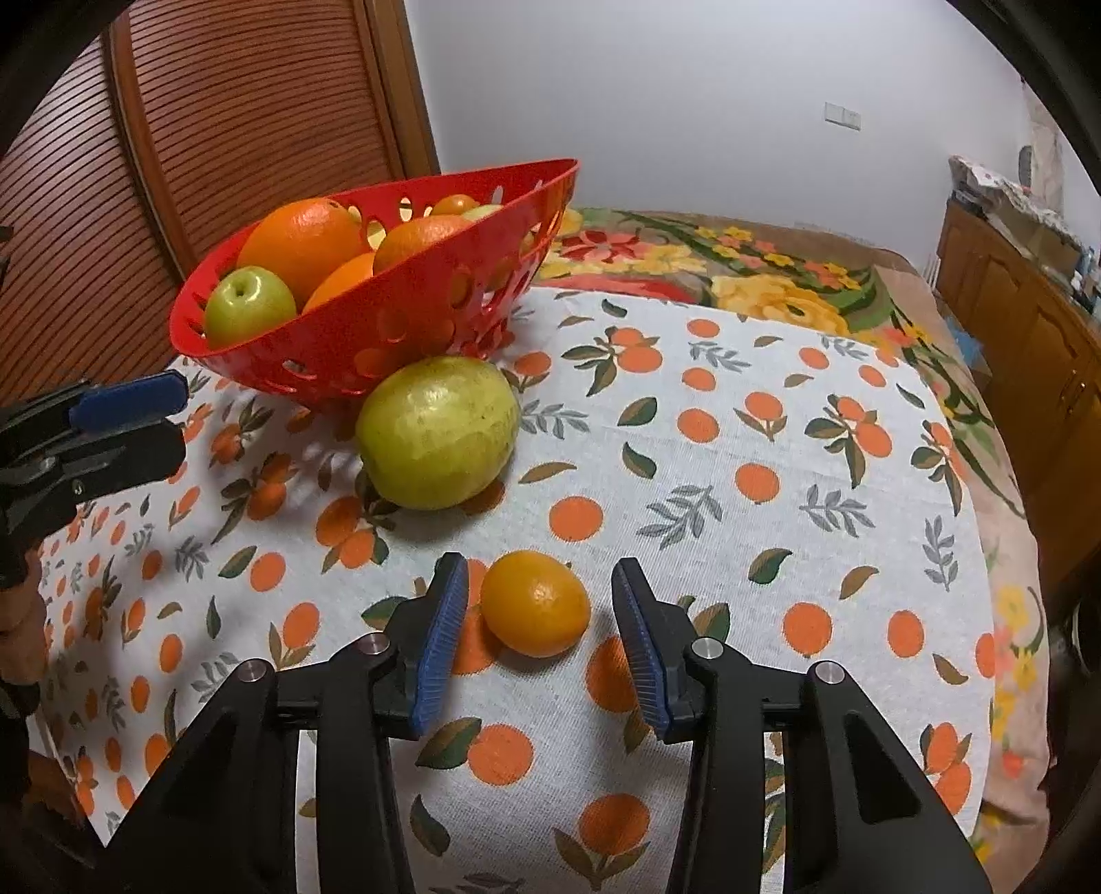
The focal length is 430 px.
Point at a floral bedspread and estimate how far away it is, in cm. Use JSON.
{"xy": [827, 284], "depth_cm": 79.3}
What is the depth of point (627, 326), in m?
0.251
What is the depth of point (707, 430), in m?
0.188
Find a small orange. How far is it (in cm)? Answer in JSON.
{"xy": [537, 609], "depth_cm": 11.8}
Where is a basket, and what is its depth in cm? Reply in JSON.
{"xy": [437, 302], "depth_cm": 14.1}
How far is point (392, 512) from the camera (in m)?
0.177
